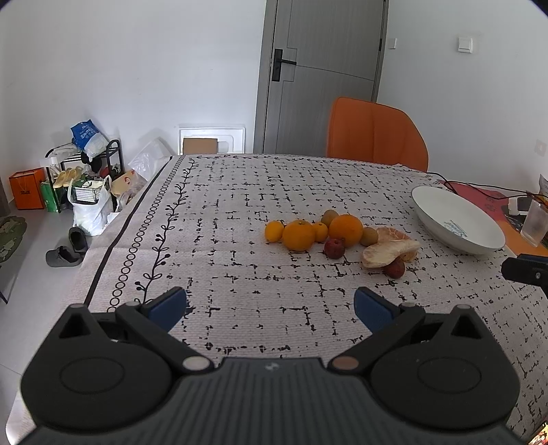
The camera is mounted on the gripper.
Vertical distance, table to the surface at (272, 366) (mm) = 125
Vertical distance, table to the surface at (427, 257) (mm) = 0
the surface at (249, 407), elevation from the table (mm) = 130
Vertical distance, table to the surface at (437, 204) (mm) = 17
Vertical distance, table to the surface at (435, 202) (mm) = 19
